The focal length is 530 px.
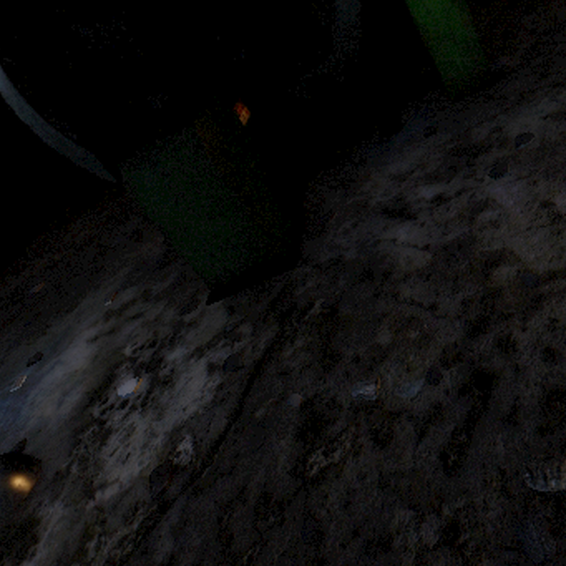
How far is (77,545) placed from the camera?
3401 mm

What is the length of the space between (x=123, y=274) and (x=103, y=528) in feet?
10.8

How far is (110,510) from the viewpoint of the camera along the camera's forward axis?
3.45m

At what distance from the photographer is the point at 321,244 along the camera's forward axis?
13.9 ft

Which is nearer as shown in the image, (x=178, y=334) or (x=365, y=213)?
(x=365, y=213)

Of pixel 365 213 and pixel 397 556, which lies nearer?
pixel 397 556

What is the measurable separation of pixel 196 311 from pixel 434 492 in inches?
108

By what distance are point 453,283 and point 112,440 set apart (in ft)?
8.21

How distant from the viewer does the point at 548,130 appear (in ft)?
11.7

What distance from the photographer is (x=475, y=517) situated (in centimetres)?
211

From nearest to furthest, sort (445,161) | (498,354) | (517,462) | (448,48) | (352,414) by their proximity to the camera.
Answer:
1. (517,462)
2. (498,354)
3. (352,414)
4. (445,161)
5. (448,48)

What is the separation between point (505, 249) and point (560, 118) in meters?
1.40

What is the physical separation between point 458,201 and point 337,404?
5.41 feet

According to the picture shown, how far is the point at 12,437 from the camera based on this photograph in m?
4.82

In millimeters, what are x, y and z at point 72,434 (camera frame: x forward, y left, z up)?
(4319, 1471, -1032)

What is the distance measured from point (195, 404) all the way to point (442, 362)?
1711mm

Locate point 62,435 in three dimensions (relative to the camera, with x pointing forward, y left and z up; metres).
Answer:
(4.38, 1.56, -1.06)

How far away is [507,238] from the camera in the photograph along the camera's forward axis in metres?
3.04

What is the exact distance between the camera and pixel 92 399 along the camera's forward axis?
14.9 feet

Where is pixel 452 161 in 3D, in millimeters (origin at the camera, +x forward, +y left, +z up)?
(4008, -1359, 971)

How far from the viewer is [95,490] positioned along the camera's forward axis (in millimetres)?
3665

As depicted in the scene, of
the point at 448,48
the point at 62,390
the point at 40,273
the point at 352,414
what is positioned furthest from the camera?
the point at 40,273
